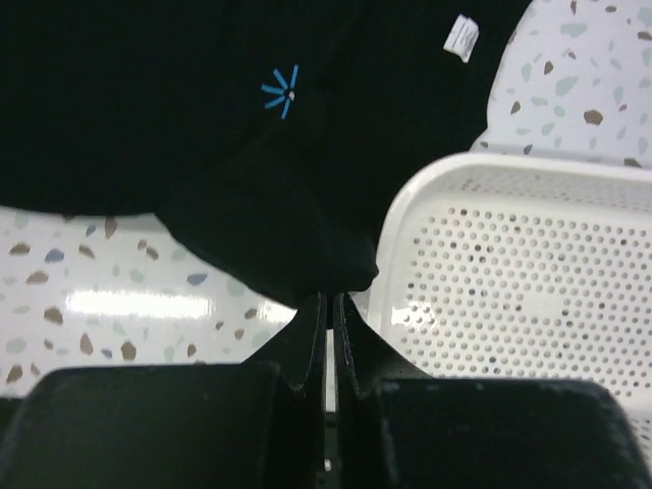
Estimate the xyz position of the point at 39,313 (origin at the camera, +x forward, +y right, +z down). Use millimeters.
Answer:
(376, -281, 59)

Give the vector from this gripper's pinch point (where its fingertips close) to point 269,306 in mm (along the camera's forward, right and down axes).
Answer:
(234, -60, 35)

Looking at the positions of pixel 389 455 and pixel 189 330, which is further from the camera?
pixel 189 330

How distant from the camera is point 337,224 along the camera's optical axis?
358mm

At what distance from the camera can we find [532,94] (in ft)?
1.24

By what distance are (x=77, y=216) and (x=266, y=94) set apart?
0.689ft

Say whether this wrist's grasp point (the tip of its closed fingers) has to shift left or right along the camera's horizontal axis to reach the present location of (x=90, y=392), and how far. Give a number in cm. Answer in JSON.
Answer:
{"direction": "left", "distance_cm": 1.9}

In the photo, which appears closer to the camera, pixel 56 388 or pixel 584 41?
pixel 56 388

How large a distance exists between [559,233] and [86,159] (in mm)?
453

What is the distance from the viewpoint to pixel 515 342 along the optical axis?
15.28 inches

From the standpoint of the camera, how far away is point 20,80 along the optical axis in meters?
0.36

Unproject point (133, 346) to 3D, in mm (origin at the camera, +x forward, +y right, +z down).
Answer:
(382, -192, 92)

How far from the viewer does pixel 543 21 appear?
1.222 ft

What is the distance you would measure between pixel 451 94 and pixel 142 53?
287mm

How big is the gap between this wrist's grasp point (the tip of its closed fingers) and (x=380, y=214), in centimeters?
23.4

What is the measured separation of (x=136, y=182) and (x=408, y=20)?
0.29m

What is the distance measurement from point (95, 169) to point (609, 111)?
0.49 metres

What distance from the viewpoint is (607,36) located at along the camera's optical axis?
376 mm

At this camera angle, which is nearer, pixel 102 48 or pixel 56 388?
pixel 56 388

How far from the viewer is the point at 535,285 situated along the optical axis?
38.6 centimetres

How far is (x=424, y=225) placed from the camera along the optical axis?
378 mm

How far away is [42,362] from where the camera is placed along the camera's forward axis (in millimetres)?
379

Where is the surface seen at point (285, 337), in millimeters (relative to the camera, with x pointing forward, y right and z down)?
(97, -12, 21)

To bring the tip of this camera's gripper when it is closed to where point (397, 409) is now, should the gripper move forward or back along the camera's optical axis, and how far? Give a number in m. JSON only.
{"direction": "back", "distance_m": 0.117}

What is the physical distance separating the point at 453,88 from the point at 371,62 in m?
0.08
